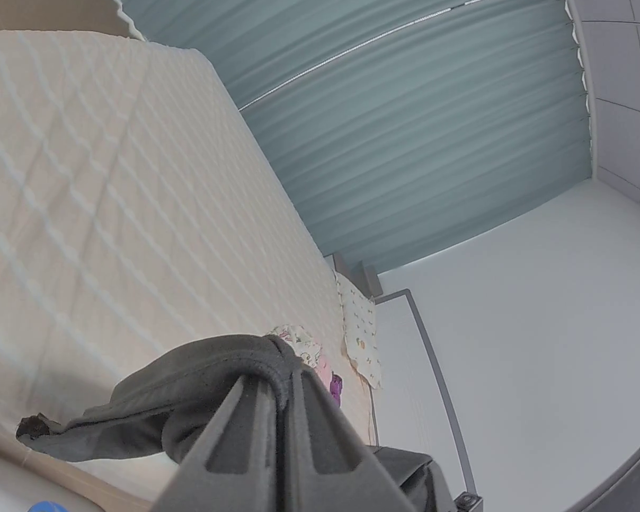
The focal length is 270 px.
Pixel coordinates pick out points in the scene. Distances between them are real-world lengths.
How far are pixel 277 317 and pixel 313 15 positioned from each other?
5.405ft

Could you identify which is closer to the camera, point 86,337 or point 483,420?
point 86,337

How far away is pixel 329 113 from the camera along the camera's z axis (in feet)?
5.299

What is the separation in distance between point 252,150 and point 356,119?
2.546ft

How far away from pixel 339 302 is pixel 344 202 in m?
0.738

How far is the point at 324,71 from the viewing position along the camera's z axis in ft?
4.787

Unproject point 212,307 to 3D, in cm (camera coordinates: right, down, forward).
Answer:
(-23.0, 11.6, 56.9)

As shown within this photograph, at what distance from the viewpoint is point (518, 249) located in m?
1.889

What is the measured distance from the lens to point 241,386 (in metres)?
0.079

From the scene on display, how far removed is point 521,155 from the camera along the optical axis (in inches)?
71.18

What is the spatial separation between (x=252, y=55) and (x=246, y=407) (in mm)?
1846

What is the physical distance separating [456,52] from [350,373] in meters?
2.002

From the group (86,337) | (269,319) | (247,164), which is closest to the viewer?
(86,337)

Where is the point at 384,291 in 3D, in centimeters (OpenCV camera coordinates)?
(51.3, 28.6, 220.2)

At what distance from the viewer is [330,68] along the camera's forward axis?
1.449 m

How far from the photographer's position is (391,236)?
2.201m

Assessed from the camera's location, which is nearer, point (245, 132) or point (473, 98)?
point (245, 132)

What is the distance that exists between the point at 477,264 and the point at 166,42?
2.687 meters

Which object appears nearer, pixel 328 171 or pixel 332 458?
pixel 332 458

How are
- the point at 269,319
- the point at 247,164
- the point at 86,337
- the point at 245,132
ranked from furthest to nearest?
the point at 245,132
the point at 247,164
the point at 269,319
the point at 86,337

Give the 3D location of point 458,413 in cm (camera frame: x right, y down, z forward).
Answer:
(73.9, 83.0, 130.1)

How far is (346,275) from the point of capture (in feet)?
7.296

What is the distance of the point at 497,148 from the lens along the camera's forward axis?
5.829 feet
